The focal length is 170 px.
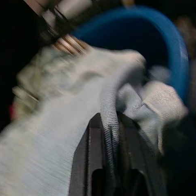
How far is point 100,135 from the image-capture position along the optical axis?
0.262ft

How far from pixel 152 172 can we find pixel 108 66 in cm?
12.3

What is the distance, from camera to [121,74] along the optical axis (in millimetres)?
121

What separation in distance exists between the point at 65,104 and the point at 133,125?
9.5 cm

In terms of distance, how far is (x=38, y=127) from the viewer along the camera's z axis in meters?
0.148

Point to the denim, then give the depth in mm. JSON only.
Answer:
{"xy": [110, 102], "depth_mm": 99}

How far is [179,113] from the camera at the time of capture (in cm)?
10.2

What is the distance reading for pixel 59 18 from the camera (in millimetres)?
405

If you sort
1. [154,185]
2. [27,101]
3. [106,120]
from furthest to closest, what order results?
[27,101] > [106,120] > [154,185]

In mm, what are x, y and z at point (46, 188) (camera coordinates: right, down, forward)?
(-31, 55, 100)

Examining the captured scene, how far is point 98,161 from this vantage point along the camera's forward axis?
7.0 centimetres

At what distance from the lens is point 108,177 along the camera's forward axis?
0.073 meters

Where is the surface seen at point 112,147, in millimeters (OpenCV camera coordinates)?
(7, 24, 81)

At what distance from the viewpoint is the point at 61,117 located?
0.141 metres

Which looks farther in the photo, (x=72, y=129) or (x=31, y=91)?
(x=31, y=91)

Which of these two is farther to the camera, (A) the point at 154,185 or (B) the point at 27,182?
(B) the point at 27,182

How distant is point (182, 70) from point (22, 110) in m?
0.245
